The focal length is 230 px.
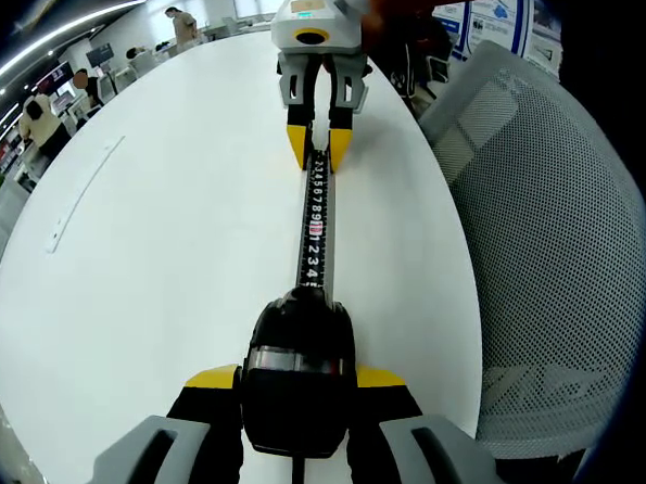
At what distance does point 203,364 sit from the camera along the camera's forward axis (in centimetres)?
14.2

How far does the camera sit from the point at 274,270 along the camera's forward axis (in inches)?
7.21

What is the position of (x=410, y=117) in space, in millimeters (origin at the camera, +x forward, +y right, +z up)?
(317, 146, 203)

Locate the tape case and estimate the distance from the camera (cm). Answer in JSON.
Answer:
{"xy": [296, 343], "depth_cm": 8.0}

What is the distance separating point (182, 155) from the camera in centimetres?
27.1

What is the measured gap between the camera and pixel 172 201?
22.6 cm

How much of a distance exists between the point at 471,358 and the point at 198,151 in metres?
0.40

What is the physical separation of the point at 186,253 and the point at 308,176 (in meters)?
0.14

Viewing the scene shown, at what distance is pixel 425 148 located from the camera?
0.896ft

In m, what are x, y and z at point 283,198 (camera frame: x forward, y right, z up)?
(0.222, -0.038, 0.044)

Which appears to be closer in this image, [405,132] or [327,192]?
[327,192]

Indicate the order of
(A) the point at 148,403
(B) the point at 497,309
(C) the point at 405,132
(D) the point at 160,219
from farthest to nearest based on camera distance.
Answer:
(C) the point at 405,132 > (D) the point at 160,219 > (B) the point at 497,309 > (A) the point at 148,403

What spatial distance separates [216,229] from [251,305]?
0.280 feet

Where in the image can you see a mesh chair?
(546,262)

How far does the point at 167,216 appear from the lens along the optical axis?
0.21 m

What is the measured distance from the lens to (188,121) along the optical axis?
330 millimetres

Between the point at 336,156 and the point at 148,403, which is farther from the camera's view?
the point at 336,156

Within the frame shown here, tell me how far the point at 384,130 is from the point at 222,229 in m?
0.25

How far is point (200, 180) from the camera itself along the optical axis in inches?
9.45
